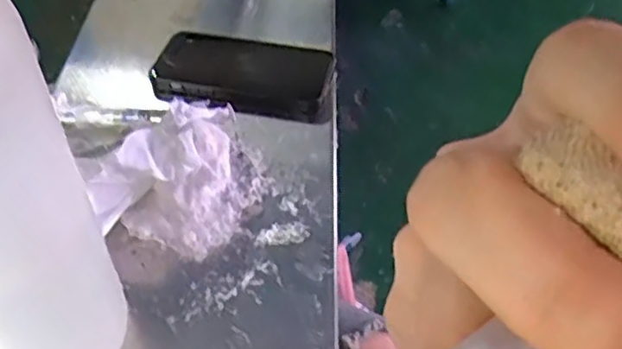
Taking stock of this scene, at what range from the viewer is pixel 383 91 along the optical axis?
1.632 m

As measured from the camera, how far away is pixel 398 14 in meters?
1.886

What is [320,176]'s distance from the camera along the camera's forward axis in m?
0.465

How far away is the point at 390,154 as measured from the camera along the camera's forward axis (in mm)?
1508

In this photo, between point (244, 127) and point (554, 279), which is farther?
point (244, 127)

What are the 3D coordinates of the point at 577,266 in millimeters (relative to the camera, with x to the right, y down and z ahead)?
(36, 12, 88)

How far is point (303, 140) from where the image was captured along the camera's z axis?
0.500 m

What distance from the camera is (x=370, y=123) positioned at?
1617 mm

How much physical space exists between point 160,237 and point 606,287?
365 millimetres

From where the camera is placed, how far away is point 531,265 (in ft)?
0.299

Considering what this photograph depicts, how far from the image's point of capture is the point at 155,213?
42.9 centimetres

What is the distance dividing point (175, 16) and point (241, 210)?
264 millimetres

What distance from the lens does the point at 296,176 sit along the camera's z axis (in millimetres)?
469

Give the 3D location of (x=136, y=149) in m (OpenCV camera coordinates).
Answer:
(-0.107, -0.015, 0.399)

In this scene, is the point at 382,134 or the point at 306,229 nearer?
the point at 306,229

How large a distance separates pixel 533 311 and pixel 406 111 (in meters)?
1.448

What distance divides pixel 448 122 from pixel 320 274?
1.220m

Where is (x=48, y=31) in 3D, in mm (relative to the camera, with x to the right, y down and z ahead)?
(-269, -146, 666)

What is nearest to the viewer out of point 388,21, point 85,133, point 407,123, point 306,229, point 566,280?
point 566,280

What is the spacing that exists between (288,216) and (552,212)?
0.355 m

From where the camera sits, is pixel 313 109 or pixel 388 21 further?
pixel 388 21

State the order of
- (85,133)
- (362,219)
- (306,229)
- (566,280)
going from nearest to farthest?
1. (566,280)
2. (306,229)
3. (85,133)
4. (362,219)

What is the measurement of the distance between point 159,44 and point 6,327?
33.0 centimetres
